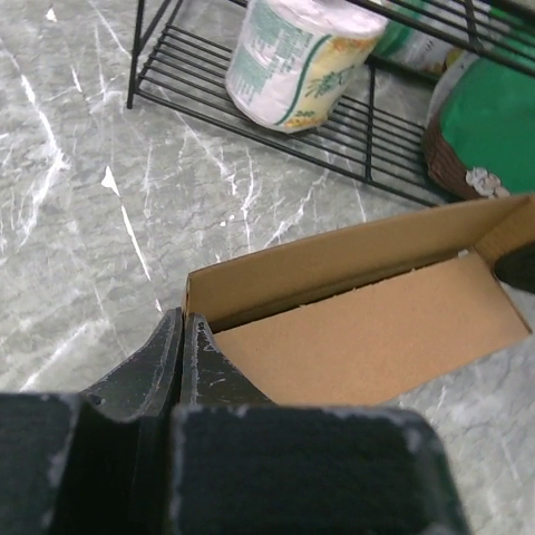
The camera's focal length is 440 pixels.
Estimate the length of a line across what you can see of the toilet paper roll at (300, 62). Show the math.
Physical span ≈ 9.1 cm
Edge pixels: (239, 43), (350, 78)
Span in pixels = √((350 - 239)² + (78 - 43)²) = 116 px
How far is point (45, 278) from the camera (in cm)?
27.8
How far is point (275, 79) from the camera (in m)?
0.33
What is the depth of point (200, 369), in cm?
9.4
